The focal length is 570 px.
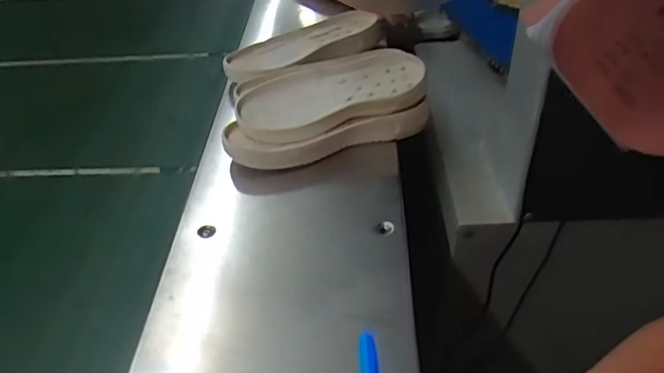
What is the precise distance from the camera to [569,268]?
0.665m

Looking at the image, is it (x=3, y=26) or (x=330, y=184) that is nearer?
(x=330, y=184)

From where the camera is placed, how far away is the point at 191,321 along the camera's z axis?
1.626ft

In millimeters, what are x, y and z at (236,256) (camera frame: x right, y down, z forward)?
(-92, 68, 554)

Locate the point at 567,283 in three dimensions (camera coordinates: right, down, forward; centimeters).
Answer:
(27.0, 11.1, 67.5)

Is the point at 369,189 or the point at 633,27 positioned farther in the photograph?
the point at 369,189

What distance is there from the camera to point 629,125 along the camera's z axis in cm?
50.6

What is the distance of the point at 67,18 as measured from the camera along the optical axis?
1166mm

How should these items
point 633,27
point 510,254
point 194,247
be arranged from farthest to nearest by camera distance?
1. point 510,254
2. point 194,247
3. point 633,27

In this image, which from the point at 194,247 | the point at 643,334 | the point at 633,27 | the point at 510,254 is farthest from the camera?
the point at 510,254

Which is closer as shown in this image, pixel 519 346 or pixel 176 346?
pixel 176 346

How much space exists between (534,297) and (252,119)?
38.2 centimetres

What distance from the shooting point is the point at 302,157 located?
65.8cm

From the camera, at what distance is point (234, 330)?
0.492m

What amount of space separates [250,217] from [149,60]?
18.93 inches

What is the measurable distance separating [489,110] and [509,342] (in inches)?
11.50

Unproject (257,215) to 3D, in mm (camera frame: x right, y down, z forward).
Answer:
(-80, 31, 609)

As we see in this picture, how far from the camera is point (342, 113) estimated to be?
0.669m

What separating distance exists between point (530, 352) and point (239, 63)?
525 mm

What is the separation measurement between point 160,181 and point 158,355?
27.4cm

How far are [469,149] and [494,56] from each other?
0.176 m

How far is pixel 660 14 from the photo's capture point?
18.34 inches

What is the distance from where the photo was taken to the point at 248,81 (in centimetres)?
75.2
